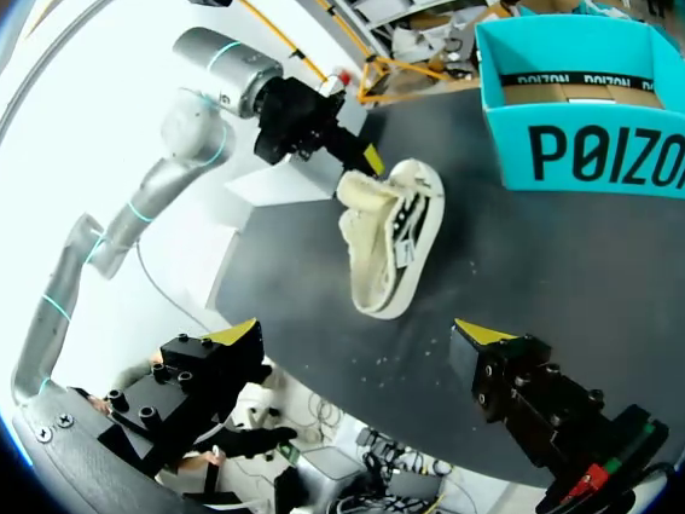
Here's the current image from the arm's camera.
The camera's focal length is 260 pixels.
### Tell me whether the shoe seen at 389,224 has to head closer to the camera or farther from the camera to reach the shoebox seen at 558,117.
Closer

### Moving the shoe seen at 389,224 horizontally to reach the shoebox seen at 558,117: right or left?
Right

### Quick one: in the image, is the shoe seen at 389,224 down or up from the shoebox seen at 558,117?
Down

